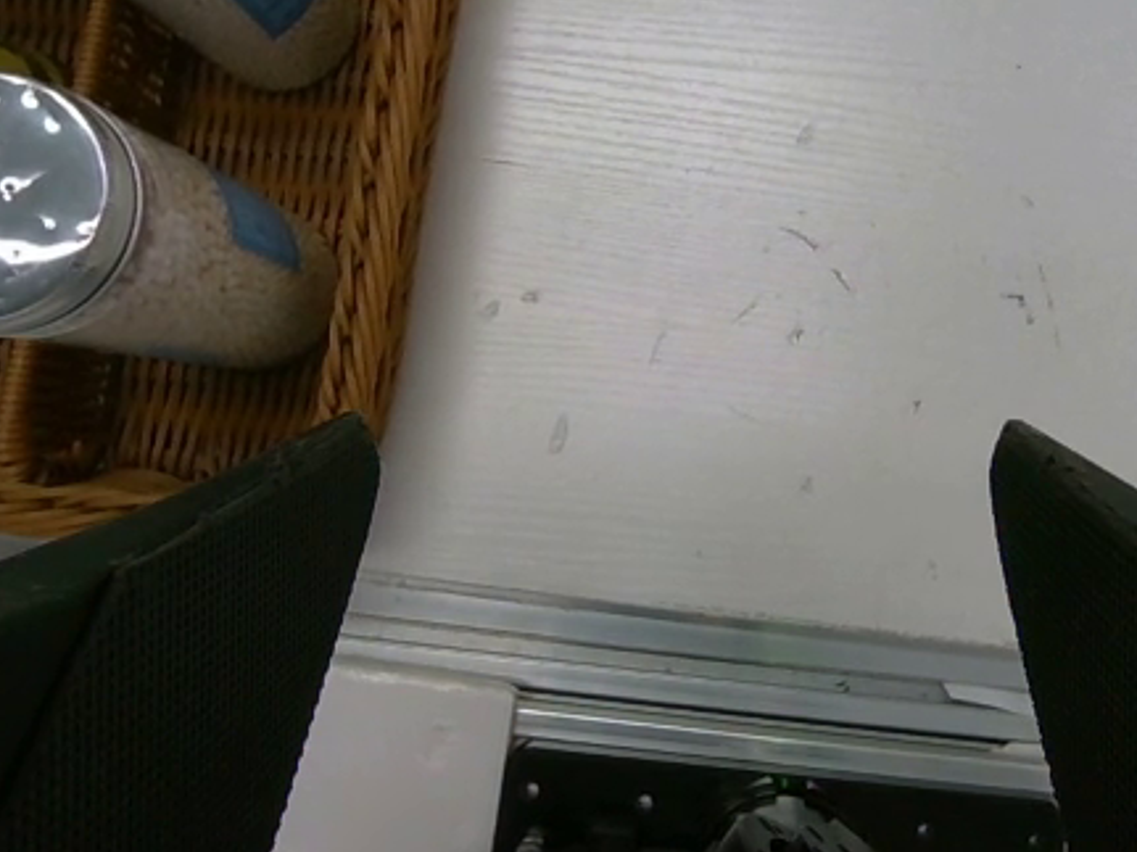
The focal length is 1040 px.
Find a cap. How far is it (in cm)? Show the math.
Position in the image: (11, 193)
Opposite edges: (9, 75), (9, 333)
Apparent size = 333 - 75 = 258 px
Real size: about 5.6 cm
Depth = focal length * real size / apparent size = 1040 * 5.6 / 258 = 22.6 cm
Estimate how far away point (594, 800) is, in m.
0.36
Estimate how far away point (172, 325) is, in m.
0.27
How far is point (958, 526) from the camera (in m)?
0.38
